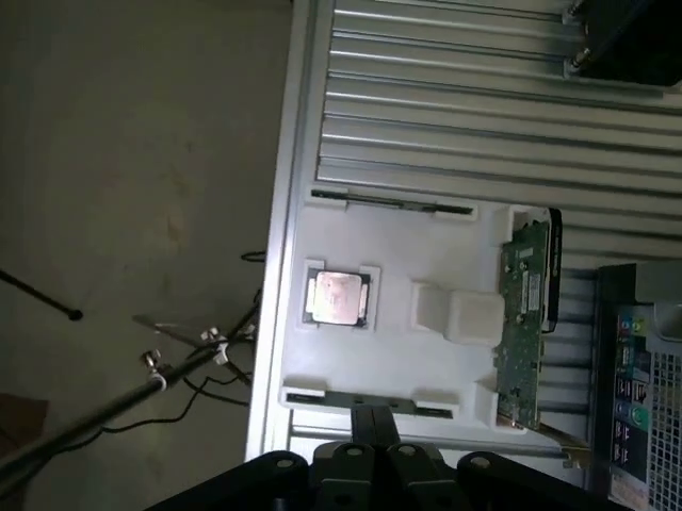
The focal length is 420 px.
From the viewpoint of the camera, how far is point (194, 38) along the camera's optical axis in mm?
1296

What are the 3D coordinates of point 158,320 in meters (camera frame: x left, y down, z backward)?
(0.535, 0.178, -1.227)

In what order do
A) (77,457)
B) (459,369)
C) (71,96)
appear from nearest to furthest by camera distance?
1. (459,369)
2. (77,457)
3. (71,96)

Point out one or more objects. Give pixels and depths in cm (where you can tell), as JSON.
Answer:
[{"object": "thin ram stick", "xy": [372, 401]}, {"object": "white fixture", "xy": [449, 256], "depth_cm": 36.5}, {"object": "square silver CPU chip", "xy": [336, 296], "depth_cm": 34.9}]

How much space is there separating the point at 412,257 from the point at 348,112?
0.477 ft

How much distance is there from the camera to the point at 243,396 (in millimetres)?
1199

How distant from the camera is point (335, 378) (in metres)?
0.36

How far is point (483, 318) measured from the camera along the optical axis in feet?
0.73

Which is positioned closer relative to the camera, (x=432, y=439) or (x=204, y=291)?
(x=432, y=439)

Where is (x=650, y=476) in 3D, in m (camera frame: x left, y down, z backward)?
(-0.228, 0.159, -0.305)

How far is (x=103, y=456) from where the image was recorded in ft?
3.94

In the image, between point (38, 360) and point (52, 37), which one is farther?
point (52, 37)

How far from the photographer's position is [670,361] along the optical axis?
0.29m

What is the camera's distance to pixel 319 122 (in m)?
0.38

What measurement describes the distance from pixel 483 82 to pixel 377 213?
0.16 metres

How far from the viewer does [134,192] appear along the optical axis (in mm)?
1258

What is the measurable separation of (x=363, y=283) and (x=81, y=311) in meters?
1.18

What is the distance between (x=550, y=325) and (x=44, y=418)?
1.42 meters
